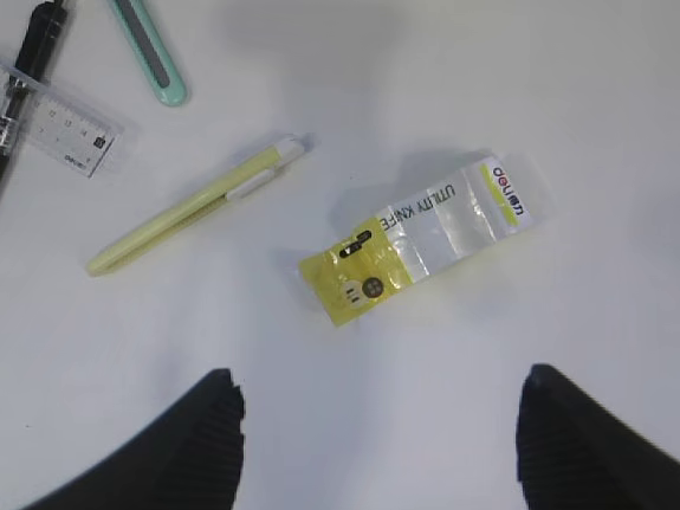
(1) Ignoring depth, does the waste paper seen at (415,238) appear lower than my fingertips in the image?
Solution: No.
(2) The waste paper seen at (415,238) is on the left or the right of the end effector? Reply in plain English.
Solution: With respect to the fingers, the waste paper seen at (415,238) is located on the right.
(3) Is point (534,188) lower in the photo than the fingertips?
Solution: No.
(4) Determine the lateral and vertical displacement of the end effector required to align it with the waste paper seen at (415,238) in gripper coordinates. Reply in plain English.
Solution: The sideways and vertical offset from the gripper's axis to the waste paper seen at (415,238) is 0.9 in to the right and 1.2 in down.
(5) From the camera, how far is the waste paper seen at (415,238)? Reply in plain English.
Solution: Measured from the camera, the waste paper seen at (415,238) is 11.0 in away.
